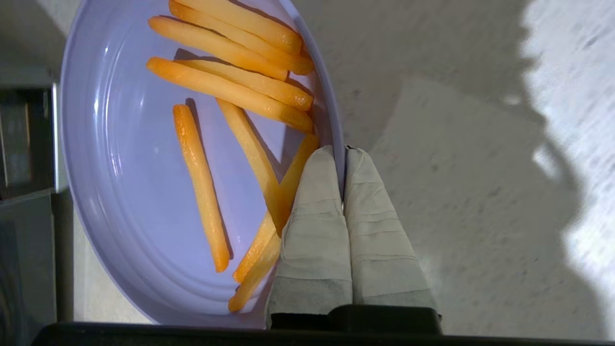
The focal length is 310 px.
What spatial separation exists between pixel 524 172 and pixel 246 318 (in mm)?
159

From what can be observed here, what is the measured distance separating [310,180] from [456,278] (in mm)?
126

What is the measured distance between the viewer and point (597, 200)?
0.462 feet

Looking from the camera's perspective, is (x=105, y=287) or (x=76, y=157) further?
(x=105, y=287)

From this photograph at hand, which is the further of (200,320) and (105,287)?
(105,287)

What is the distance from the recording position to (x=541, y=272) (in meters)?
0.158

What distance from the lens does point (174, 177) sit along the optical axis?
0.187 m

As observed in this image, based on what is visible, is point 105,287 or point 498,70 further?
point 105,287

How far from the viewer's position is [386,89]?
0.165 metres

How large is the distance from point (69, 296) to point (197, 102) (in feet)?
1.223

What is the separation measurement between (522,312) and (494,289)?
0.018 meters

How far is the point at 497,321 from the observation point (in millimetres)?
174

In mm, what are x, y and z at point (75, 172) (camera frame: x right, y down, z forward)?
(-149, -1, 195)

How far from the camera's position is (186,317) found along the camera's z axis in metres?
0.172

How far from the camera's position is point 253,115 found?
154 mm

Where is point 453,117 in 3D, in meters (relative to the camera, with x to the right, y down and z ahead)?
(0.074, -0.029, 0.158)

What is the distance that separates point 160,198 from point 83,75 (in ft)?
0.286

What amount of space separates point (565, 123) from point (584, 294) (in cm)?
8.7

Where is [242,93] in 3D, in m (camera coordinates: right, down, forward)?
(-0.031, -0.037, 0.143)

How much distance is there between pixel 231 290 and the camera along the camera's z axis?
0.171 m

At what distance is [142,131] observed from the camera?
0.189 m
